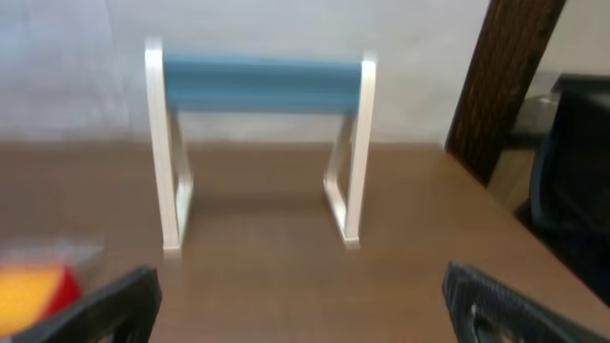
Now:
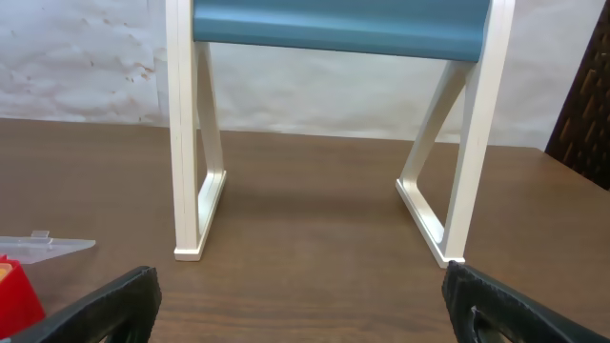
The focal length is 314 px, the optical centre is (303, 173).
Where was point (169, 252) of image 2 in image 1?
[159, 249]
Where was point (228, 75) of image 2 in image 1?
hidden
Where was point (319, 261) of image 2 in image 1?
[263, 246]
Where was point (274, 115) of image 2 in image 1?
[230, 128]
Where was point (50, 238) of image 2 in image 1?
[70, 245]
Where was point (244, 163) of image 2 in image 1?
[207, 172]
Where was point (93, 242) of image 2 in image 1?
[102, 247]
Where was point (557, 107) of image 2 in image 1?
[450, 112]
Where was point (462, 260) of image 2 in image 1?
[357, 239]
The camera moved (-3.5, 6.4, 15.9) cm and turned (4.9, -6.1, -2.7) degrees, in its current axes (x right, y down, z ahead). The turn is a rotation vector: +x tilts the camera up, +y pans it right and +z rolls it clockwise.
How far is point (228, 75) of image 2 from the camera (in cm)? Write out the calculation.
Match in image 1: hidden, so can't triangulate
Depth ~ 57.6 cm
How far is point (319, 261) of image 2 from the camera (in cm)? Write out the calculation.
Match in image 1: (263, 246)
Lens distortion: small
With the camera's turn undone = (263, 246) rotated by (-4.9, 6.1, 2.7) degrees = (292, 273)
Parallax in x = 292 - 319 = -27 px
Pixels from centre = 292 - 303 = -11 px
Depth = (focal length * move right - pixels from centre * move ahead) / parallax = (314 * (-3.5) - (-11) * 15.9) / (-27) = (-1099 - (-174.9)) / (-27) = -924.1 / (-27) = 34.2 cm
